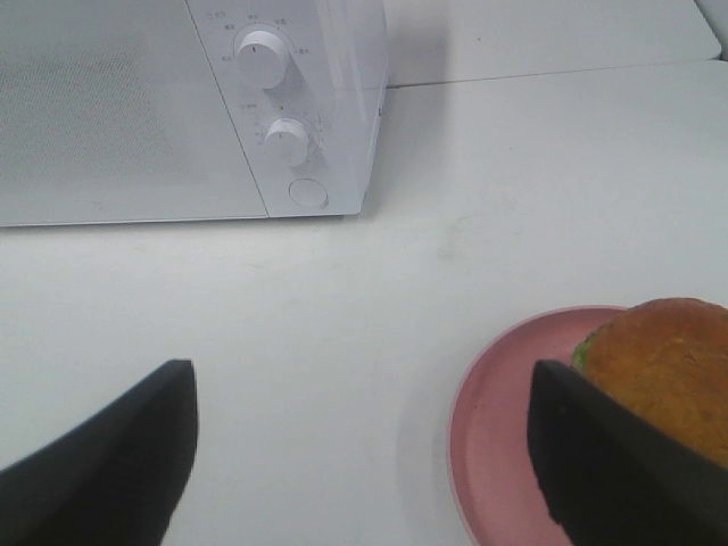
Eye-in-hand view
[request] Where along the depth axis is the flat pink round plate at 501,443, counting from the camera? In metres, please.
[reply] It's 0.378 m away.
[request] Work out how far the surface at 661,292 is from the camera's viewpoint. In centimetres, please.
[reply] That's 44.2 cm.
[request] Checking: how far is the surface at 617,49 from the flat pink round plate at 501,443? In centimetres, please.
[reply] About 52.4 cm apart.
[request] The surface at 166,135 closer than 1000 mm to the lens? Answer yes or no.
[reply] yes
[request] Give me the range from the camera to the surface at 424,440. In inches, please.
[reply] That's 15.3 in.
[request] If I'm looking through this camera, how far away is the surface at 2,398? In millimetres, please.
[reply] I'd say 472 mm.
